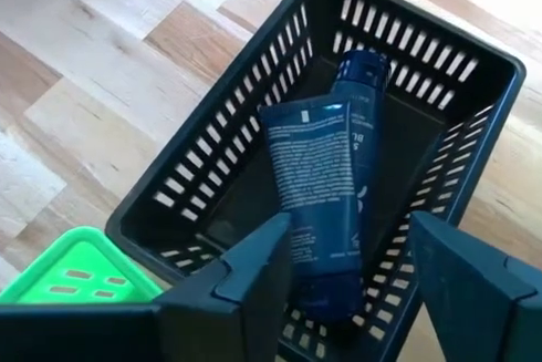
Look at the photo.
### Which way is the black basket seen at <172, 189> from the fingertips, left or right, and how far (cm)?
left: 7.3 centimeters

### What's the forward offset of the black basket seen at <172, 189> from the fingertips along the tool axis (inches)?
1.5 inches

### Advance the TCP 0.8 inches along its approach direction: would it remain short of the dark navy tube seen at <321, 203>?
yep

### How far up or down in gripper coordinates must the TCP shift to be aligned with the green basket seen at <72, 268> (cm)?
down: 2.6 centimeters

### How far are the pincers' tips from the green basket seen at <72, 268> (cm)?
10.5 centimeters

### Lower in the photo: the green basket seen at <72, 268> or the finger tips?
the green basket seen at <72, 268>

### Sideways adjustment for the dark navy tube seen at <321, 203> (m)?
left: 0.011 meters

